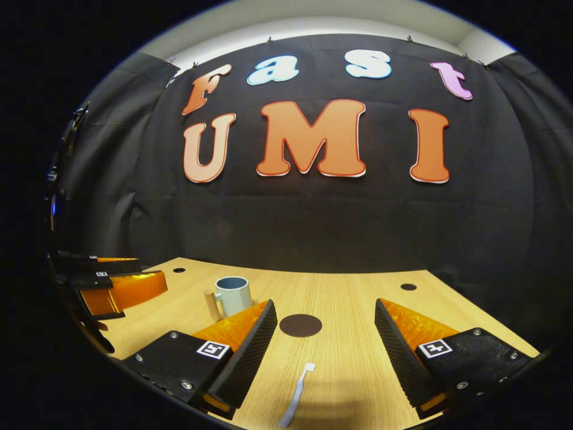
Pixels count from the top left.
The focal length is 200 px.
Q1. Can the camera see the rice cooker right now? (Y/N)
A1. N

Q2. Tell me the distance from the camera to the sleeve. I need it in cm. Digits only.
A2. not found

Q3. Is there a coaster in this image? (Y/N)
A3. Y

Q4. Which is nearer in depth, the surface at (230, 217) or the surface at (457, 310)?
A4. surface at (457, 310)

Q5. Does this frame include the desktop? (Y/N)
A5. Y

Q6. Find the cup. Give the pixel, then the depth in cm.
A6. (233, 295), 33.6 cm

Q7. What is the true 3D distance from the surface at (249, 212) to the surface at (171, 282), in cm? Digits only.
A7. 40.2

